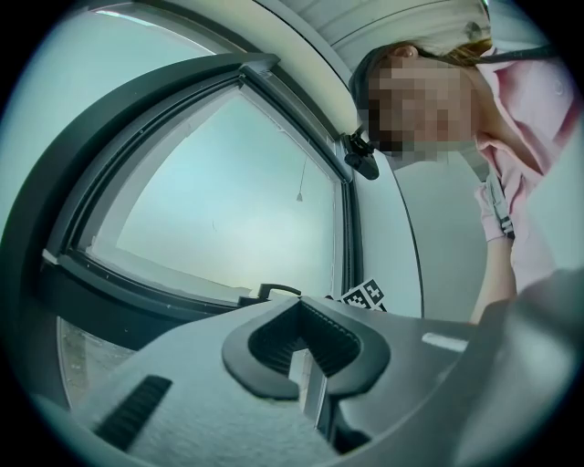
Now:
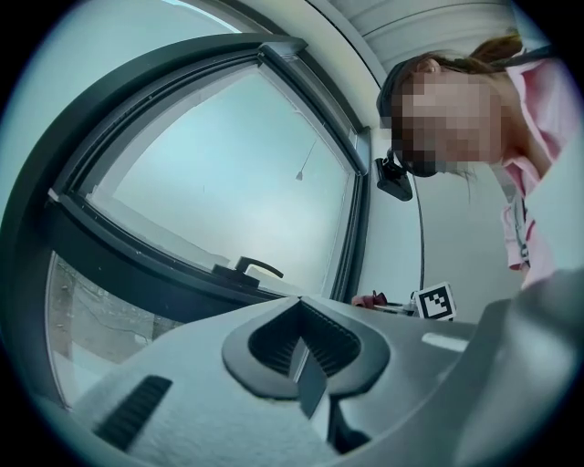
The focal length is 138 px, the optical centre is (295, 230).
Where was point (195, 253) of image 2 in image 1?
[216, 290]
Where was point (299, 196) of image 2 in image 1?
[298, 214]
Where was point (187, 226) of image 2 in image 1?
[203, 265]
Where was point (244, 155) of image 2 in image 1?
[242, 183]
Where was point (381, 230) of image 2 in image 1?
[374, 231]
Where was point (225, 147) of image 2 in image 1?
[224, 177]
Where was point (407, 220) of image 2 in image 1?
[396, 218]
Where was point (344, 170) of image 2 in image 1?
[330, 179]
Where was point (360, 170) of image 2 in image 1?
[345, 178]
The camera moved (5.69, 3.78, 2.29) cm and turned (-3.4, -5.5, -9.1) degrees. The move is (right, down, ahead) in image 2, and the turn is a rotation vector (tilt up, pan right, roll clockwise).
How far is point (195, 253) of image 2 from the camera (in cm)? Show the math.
Same point in image 1: (216, 290)
Lens distortion: too large to triangulate
Estimated depth ≈ 26.5 cm
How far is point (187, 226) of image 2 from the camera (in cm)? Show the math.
Same point in image 1: (203, 265)
Lens distortion: too large to triangulate
Estimated depth ≈ 25.9 cm
